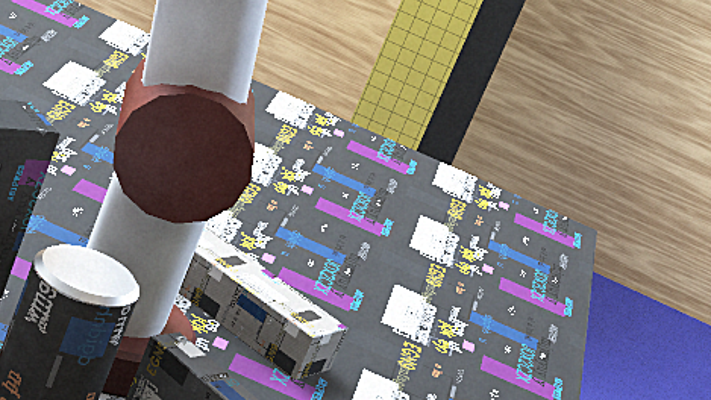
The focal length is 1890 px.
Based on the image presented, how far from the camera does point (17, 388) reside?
1124 millimetres

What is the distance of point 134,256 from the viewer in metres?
1.235

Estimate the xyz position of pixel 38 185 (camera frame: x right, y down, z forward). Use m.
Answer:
(-0.192, -0.009, 1.147)

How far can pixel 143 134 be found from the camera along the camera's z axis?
1.186 m

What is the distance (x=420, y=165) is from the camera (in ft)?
6.208

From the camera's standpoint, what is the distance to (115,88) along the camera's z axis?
5.766 feet

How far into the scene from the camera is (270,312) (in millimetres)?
1380

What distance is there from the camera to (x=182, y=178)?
3.934 ft

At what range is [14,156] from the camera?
3.689ft

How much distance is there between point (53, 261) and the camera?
1.119 m

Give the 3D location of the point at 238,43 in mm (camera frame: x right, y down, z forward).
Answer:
(-73, -98, 1187)
